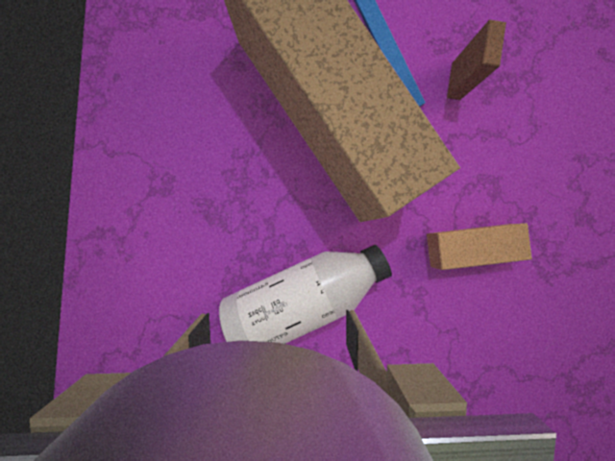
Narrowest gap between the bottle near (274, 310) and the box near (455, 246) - 2in
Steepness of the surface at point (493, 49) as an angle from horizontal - 0 deg
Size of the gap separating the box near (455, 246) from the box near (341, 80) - 2in
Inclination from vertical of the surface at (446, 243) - 90 deg
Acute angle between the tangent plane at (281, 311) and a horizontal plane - 7 deg
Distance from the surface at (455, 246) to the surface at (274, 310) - 6in
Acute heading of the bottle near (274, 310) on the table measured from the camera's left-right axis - 25 deg
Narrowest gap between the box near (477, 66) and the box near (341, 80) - 3in
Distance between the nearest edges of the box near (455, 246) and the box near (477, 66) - 5in
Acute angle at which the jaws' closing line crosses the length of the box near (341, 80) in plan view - 57 deg
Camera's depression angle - 89 deg
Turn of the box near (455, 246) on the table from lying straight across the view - 7 deg
